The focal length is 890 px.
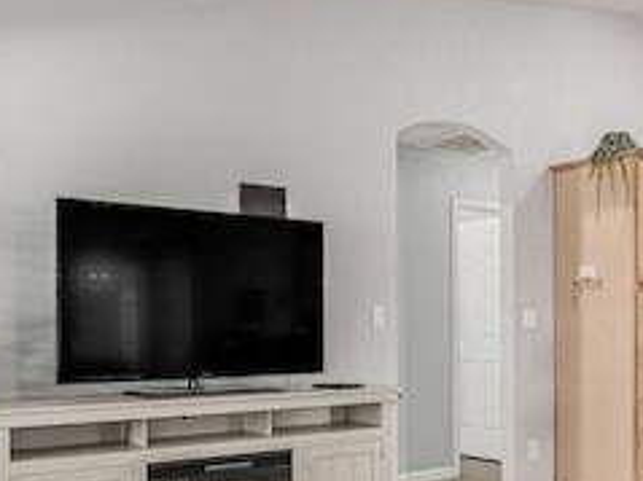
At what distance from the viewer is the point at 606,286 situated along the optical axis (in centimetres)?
517

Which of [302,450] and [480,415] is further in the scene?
[480,415]

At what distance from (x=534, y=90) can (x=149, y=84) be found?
2407mm

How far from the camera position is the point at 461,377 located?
7.27 metres

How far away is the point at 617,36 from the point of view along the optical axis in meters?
5.81

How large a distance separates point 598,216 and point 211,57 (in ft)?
7.99

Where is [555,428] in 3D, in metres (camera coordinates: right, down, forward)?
(1.48, 1.19, 5.42)

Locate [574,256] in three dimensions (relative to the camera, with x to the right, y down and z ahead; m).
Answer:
(1.57, 0.11, 5.40)

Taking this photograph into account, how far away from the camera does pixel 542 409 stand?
5.37 meters

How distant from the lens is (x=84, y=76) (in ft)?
13.5

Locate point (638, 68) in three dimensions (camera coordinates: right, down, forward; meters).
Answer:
(2.12, -1.13, 5.91)

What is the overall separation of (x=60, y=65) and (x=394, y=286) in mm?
1969

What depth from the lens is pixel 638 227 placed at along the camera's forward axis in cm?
505

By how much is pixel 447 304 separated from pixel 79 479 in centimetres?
380

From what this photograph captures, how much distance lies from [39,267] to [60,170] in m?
0.43

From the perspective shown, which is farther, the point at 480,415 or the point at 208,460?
the point at 480,415

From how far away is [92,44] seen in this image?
4162 mm

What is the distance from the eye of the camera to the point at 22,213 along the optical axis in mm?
3940

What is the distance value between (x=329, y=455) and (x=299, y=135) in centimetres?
164

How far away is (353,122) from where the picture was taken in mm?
4791
